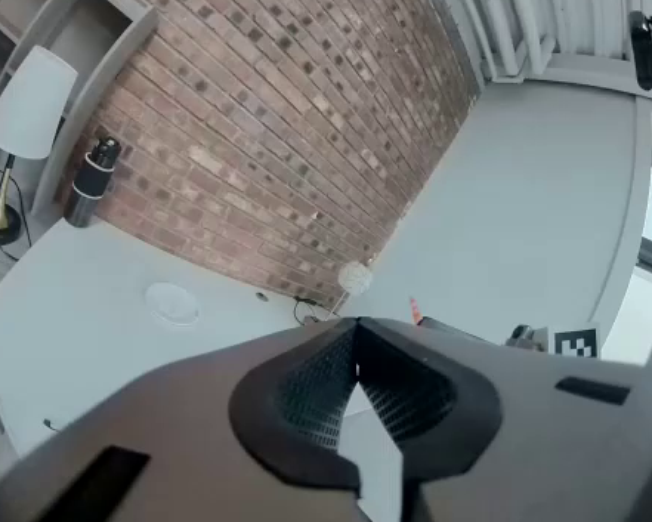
> How far is the point at <178, 34> to the point at <507, 39> (centimeters)?
153.0
> So is the point at <493, 147> further from the camera than 250cm, would you say? Reply YES or NO.
NO
> Depth reading at the point at <507, 39> (centimeters)?
57.6
